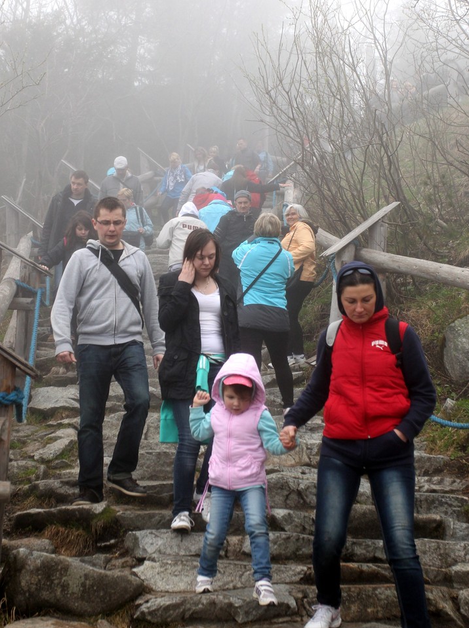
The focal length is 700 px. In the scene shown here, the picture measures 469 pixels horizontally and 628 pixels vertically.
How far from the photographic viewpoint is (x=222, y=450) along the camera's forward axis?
356 centimetres

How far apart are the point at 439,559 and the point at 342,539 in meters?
1.19

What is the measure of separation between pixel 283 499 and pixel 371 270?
6.72 ft

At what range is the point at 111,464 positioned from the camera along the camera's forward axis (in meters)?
4.55

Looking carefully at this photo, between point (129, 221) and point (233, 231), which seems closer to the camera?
point (233, 231)

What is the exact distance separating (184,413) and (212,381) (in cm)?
27

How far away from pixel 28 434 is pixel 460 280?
12.6ft

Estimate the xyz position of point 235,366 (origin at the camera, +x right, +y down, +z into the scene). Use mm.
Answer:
(3, 272, 3580)

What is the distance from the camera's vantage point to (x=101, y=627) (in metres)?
3.21

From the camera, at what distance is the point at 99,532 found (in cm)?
414

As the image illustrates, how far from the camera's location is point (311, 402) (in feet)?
11.1

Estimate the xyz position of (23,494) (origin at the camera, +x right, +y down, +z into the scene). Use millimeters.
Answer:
(-1420, 1215, 4676)

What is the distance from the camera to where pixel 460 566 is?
3.78m

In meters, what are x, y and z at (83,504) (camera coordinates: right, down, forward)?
(-0.93, 1.17, 4.27)

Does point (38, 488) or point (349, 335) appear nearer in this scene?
point (349, 335)

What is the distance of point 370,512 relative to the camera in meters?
4.28

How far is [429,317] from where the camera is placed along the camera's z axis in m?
7.01

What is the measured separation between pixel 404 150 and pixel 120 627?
14040 mm

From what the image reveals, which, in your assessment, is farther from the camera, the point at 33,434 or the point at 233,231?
the point at 233,231

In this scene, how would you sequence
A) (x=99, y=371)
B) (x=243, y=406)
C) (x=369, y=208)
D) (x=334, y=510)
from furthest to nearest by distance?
(x=369, y=208) > (x=99, y=371) > (x=243, y=406) > (x=334, y=510)

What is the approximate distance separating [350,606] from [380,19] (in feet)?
22.6

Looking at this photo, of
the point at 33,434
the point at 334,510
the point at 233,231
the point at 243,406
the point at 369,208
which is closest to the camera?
the point at 334,510

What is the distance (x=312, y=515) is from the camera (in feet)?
14.0
